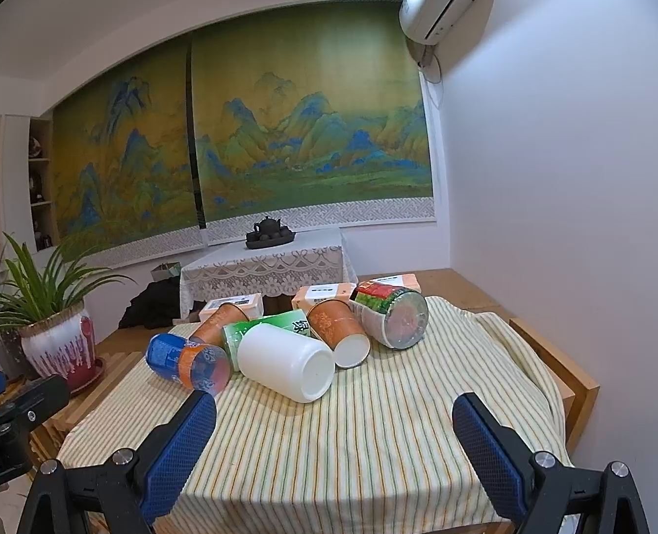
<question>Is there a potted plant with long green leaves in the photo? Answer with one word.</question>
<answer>Yes</answer>
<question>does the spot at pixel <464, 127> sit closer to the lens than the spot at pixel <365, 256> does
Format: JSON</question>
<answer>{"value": true}</answer>
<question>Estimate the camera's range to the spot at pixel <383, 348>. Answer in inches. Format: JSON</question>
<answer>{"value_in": 16.3}</answer>
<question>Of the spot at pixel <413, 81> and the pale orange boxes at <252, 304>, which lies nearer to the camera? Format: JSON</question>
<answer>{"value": "pale orange boxes at <252, 304>"}</answer>
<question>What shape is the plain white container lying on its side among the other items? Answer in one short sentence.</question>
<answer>It is roughly cylindrical.</answer>
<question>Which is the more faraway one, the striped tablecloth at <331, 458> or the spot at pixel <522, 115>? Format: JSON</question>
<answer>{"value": "spot at pixel <522, 115>"}</answer>
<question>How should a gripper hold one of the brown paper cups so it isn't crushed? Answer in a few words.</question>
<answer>Gently, with a light grip</answer>
